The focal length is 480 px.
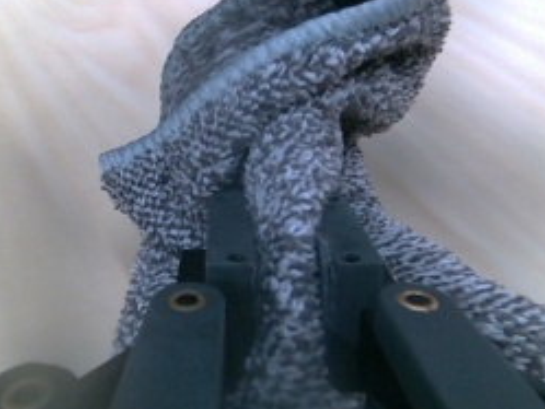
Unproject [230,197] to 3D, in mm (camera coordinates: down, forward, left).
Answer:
(-1, 98, 9)

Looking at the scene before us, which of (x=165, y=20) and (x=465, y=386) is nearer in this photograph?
(x=465, y=386)

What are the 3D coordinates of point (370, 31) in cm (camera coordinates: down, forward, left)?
(-3.3, 9.2, -1.9)

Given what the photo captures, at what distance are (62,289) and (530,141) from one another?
0.172 m

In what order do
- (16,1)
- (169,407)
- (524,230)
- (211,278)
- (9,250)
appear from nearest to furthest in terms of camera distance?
(169,407), (211,278), (524,230), (9,250), (16,1)

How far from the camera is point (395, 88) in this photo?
103 mm

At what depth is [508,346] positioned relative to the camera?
8.9cm

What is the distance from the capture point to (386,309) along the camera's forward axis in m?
0.070

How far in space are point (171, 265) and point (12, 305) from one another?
0.100m

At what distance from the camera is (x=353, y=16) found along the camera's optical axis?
9.2 centimetres

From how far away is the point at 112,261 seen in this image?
0.556 feet

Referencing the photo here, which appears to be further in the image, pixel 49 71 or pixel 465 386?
pixel 49 71

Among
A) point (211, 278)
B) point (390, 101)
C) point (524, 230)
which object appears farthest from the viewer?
point (524, 230)

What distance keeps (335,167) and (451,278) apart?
3.2cm

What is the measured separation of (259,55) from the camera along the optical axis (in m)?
0.094

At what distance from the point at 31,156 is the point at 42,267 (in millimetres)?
60

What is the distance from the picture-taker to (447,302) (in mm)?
72

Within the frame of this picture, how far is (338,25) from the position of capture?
9.2 cm

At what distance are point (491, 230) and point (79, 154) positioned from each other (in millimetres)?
162

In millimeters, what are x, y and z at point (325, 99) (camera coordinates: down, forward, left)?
(-21, 95, -10)

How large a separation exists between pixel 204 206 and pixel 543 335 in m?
0.069

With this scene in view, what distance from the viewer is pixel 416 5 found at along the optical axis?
0.309 feet

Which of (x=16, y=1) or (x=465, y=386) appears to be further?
(x=16, y=1)
